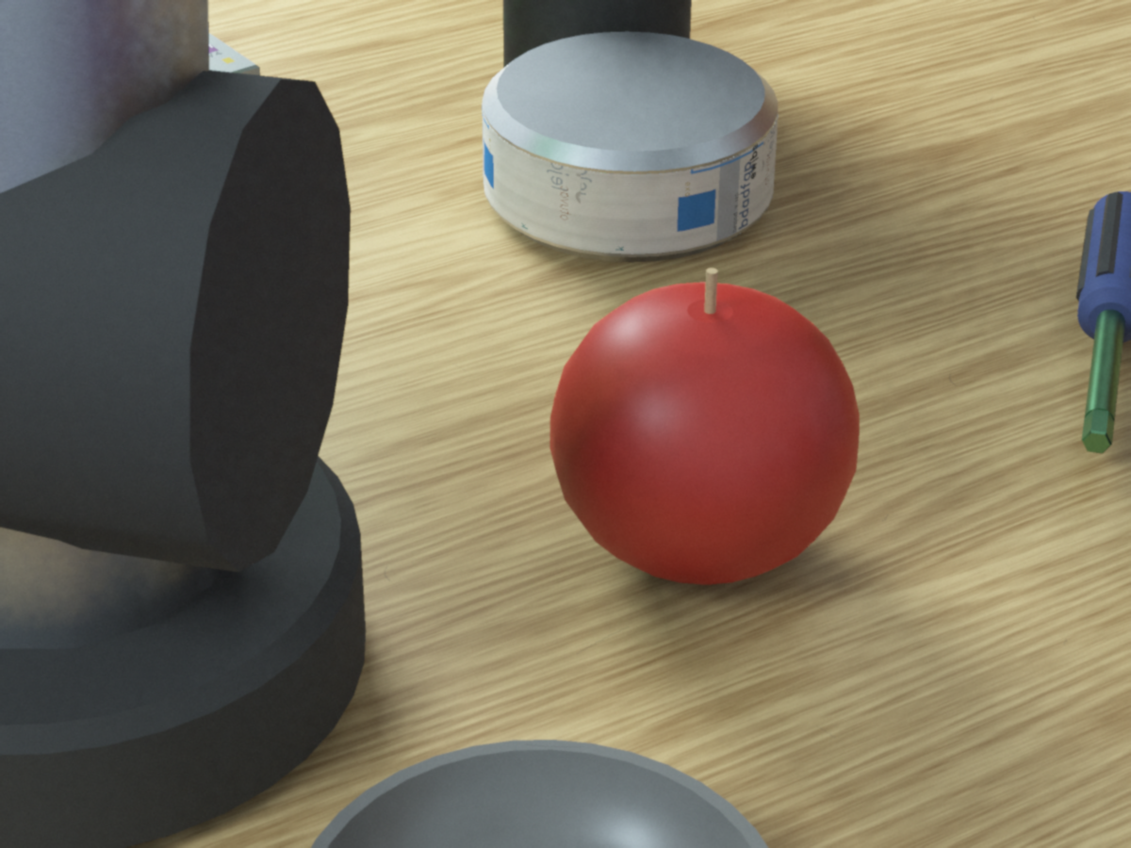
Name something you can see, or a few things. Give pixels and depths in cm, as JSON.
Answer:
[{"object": "screwdriver", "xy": [1105, 310], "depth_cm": 61.9}]

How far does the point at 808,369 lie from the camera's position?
0.512m

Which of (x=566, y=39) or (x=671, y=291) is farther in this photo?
(x=566, y=39)

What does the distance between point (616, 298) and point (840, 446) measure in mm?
144

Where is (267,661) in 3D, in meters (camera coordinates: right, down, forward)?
(-0.059, 0.047, 0.467)

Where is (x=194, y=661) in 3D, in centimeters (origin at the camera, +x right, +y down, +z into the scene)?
(-7.3, 4.7, 46.4)

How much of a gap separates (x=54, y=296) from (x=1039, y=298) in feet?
1.059

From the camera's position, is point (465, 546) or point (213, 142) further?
point (465, 546)

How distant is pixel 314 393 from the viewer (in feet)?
1.587

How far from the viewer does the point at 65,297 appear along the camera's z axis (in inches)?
16.20

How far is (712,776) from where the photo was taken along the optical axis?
489 millimetres

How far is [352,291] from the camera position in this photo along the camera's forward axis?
0.649m

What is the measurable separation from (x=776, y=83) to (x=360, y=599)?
1.036 ft

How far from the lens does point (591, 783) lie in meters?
0.464

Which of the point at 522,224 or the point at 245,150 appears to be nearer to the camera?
the point at 245,150

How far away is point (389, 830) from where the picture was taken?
1.491 feet

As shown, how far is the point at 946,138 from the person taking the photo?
72.7 centimetres

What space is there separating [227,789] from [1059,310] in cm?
28.5
